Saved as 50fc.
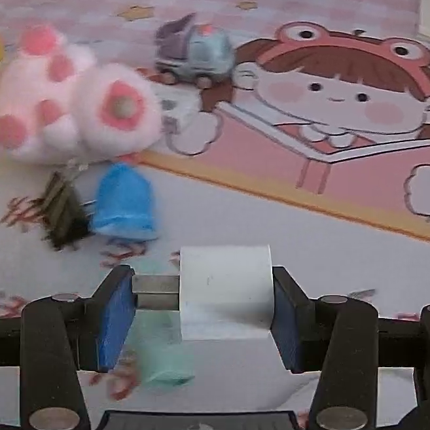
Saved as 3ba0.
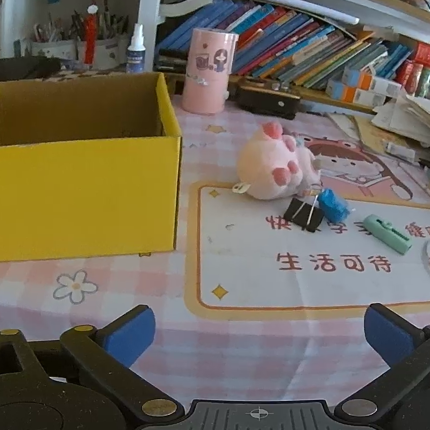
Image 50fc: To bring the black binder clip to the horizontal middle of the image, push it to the right.
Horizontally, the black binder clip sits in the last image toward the right.
